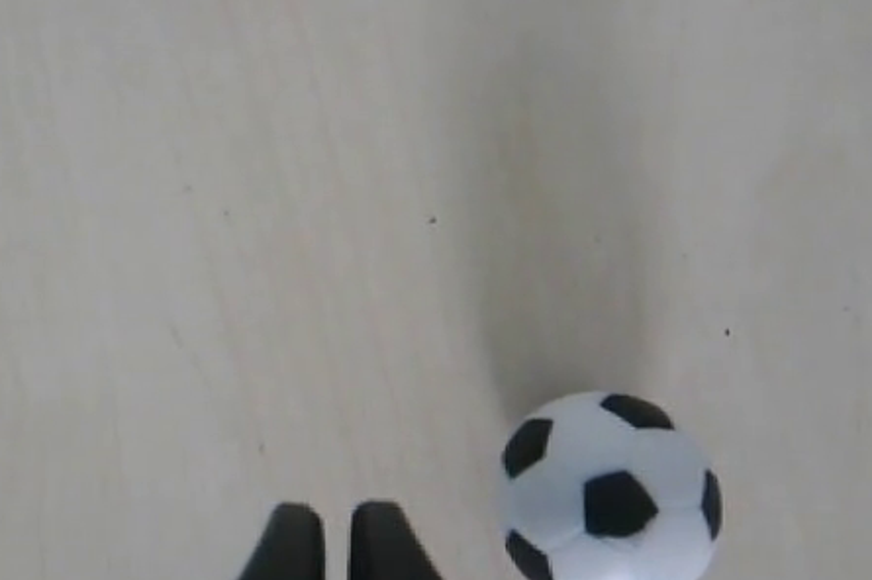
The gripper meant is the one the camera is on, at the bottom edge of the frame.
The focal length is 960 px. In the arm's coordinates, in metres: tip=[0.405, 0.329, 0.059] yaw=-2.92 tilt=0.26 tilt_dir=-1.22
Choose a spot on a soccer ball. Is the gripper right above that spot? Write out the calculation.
Soccer ball: pixel (610, 492)
Spot straight below the gripper: (345, 464)
Error right in the picture ≈ 0.039 m
Error up in the picture ≈ 0.006 m (measured in the arm's xy plane; from this camera angle, the point appears below the landing spot)
Picture right, in the arm's axes = (cos(yaw), sin(yaw)) = (cos(-2.92), sin(-2.92)) = (-0.976, -0.220)
Picture up, in the arm's axes = (-sin(yaw), cos(yaw)) = (0.220, -0.976)
Move = error right × picture right + error up × picture up = 0.039 × (-0.976, -0.220) + 0.006 × (0.220, -0.976) = (-0.037, -0.014) m
New position = tip + move = (0.405, 0.329) + (-0.037, -0.014) = (0.368, 0.315) m
Distance to move = √((-0.037)² + (-0.014)²) = 0.040 m
Lined up (within 0.02 m)? 0.040 ≥ 0.02, so no
